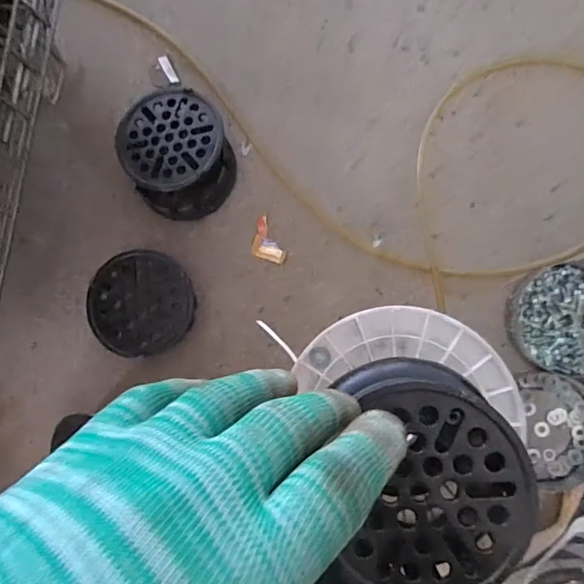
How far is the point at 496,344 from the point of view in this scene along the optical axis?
59.7cm

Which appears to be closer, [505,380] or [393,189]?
[505,380]

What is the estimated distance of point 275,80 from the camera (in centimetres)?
63.5

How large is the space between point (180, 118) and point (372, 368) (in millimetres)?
412

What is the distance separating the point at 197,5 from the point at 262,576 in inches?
28.44

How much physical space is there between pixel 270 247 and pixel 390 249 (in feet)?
0.504

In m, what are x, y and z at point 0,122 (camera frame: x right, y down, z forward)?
(-0.276, -0.160, 0.454)

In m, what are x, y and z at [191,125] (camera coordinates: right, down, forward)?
(-0.124, -0.206, 0.590)

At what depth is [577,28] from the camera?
23.82 inches

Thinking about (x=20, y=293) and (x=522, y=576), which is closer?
(x=522, y=576)

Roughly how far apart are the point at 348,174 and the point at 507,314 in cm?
26.4

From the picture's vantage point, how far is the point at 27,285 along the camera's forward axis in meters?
0.630

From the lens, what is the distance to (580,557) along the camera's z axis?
1.565 ft

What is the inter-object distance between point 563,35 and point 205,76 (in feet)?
1.518

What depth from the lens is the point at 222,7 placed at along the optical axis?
0.654m

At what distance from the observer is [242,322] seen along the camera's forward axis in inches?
24.62

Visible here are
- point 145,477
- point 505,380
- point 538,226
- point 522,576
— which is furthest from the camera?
point 538,226

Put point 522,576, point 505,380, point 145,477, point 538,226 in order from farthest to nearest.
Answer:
1. point 538,226
2. point 522,576
3. point 505,380
4. point 145,477

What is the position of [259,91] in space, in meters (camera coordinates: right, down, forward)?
(-0.042, -0.265, 0.635)

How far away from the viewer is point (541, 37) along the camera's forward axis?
0.605 m

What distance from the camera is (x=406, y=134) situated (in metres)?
0.611

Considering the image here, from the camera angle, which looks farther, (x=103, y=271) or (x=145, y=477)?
(x=103, y=271)

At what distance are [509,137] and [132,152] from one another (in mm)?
470
